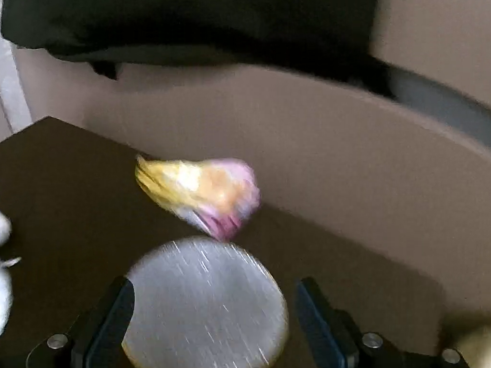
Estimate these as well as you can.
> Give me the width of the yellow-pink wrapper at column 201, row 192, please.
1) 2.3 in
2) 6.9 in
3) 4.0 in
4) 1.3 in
1)
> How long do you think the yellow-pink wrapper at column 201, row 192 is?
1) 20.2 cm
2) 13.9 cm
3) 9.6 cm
3)
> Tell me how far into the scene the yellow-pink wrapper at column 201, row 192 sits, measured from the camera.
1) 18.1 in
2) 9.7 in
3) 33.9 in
2)
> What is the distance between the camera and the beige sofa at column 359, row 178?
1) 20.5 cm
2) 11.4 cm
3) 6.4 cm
1)
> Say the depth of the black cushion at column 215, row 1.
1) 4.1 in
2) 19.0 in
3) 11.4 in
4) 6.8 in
4)
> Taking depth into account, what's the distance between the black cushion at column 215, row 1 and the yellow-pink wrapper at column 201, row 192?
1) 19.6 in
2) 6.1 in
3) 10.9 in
2)
